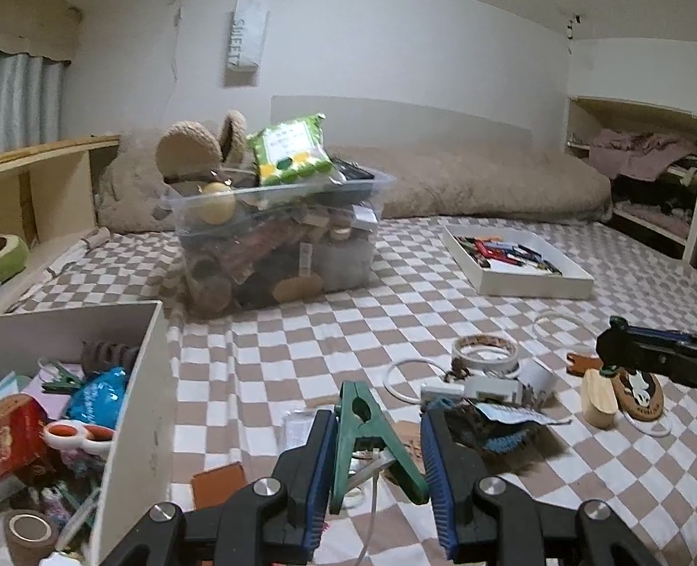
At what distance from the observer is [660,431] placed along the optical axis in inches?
10.39

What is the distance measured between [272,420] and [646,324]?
2.313ft

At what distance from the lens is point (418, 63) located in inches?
47.37

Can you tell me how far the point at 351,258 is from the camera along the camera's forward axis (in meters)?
0.61

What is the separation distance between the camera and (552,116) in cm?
140.2

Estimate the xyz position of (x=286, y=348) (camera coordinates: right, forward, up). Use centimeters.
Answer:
(-8.3, 45.1, -8.5)

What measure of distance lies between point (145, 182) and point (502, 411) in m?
1.04

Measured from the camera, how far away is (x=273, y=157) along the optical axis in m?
0.51

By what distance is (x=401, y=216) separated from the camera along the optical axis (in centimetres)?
108.5

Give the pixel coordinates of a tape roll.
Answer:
(485, 352)

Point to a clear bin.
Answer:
(277, 237)

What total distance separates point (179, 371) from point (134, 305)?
0.13 metres

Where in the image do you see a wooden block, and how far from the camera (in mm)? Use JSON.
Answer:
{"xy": [599, 405], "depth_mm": 298}

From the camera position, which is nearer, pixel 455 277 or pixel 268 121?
pixel 455 277

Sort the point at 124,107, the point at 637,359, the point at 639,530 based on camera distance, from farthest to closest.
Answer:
the point at 124,107 → the point at 639,530 → the point at 637,359

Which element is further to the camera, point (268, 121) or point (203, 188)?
point (268, 121)

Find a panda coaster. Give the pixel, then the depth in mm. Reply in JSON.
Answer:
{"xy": [639, 394], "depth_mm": 312}

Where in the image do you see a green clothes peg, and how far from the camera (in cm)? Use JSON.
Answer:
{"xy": [365, 443], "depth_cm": 10.7}

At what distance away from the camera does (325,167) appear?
49.1cm

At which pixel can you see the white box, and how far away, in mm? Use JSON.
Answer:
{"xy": [137, 397], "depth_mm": 199}

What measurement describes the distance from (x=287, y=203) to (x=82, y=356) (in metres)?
0.35

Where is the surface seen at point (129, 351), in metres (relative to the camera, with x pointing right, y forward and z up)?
(-0.207, 0.279, -0.056)

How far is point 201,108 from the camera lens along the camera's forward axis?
110.8 cm
